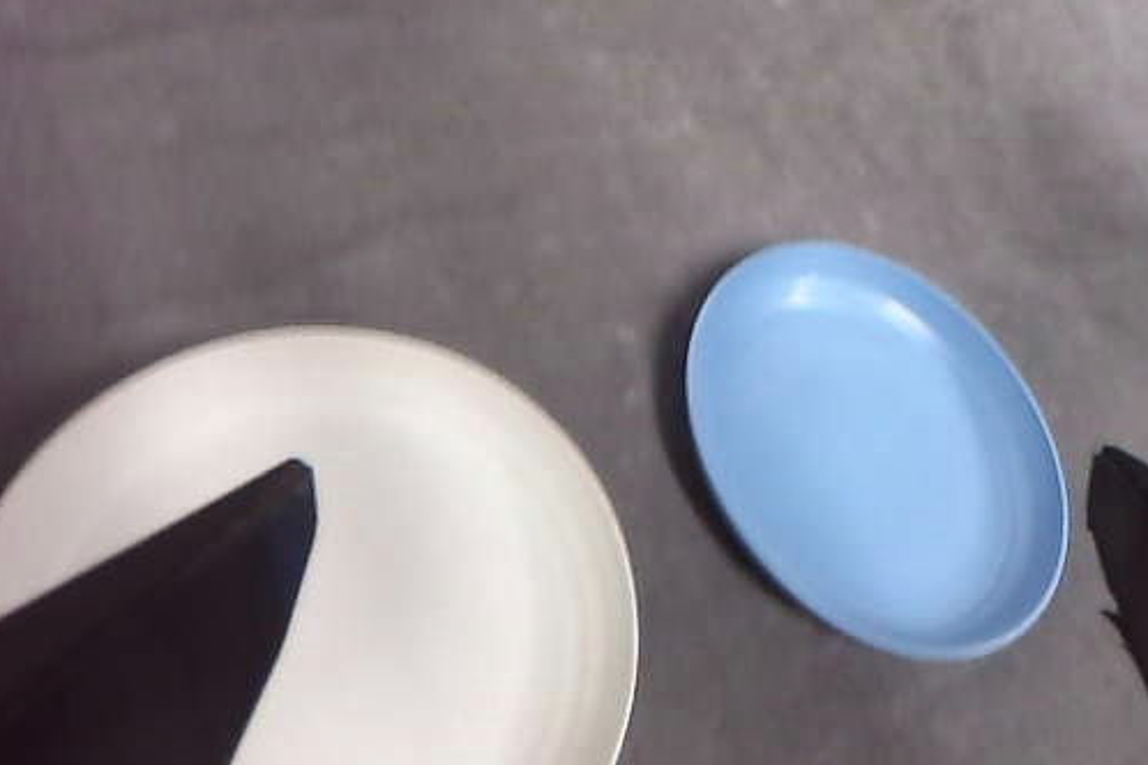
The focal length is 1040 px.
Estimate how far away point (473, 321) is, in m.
0.44
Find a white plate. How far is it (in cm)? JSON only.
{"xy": [388, 565], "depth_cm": 36.9}
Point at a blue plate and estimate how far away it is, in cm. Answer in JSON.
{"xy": [874, 443], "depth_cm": 49.5}
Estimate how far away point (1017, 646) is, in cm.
47.4
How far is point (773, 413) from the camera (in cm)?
47.8
